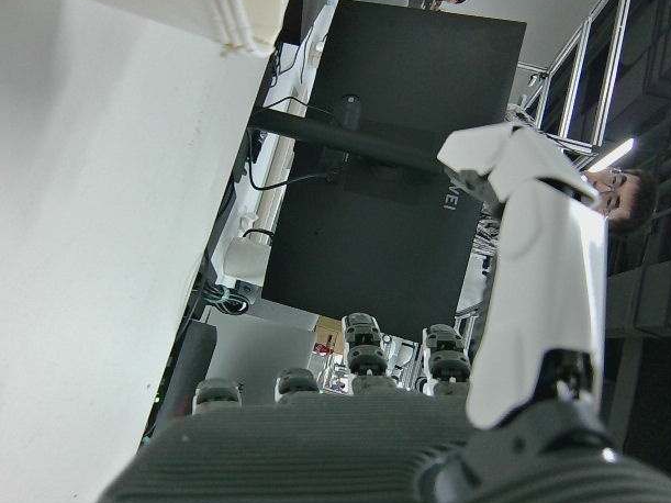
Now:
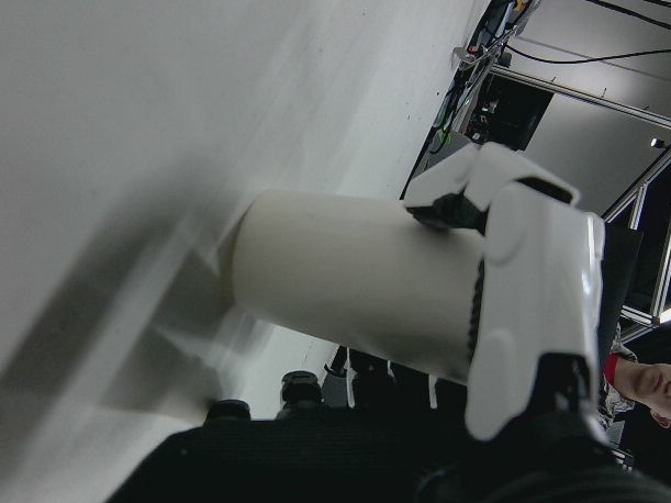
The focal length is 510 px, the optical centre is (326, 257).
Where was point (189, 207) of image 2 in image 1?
out of view
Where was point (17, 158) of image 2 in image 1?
out of view
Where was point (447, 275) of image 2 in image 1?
out of view
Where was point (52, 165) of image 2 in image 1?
out of view
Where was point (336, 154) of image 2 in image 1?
out of view
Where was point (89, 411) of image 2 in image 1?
out of view
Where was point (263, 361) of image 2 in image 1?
[133, 96]
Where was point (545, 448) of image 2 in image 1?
on the gripper
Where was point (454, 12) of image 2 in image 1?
out of view
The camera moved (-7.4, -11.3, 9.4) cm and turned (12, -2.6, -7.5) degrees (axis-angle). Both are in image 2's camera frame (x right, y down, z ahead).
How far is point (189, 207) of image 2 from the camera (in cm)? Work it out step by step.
Same point in image 1: out of view, so can't triangulate
Estimated depth ≈ 14.9 cm
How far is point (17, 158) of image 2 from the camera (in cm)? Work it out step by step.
Same point in image 1: out of view, so can't triangulate
Estimated depth ≈ 8.7 cm
